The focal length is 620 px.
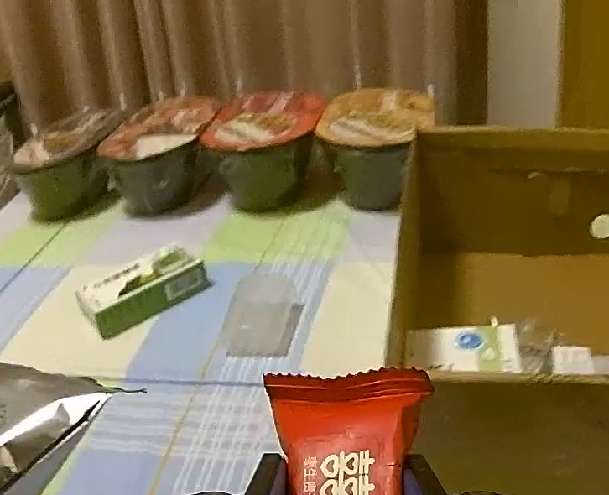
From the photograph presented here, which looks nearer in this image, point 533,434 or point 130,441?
point 533,434

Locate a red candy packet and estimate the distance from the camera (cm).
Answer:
(350,478), 12.6 cm

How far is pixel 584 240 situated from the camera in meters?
0.552

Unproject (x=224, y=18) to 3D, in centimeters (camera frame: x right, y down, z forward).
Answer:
(-21.5, -60.8, 158.2)

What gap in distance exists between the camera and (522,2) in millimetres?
966

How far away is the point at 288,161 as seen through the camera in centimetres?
67.5

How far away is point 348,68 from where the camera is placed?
1621 mm

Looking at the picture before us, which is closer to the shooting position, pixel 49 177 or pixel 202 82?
pixel 49 177

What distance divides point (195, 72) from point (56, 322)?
3.992 feet

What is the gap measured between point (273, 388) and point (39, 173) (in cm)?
65.9

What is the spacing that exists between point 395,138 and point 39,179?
1.397ft

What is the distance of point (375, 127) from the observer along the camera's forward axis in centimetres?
66.5

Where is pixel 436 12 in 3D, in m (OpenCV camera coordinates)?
(0.323, -0.600, 1.485)

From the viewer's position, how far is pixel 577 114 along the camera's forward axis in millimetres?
762

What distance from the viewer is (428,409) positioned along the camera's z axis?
26.7 cm

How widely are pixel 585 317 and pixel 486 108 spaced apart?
1229 millimetres

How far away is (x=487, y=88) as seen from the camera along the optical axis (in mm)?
1495

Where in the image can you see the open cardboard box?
(597, 436)

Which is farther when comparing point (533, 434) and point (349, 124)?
point (349, 124)
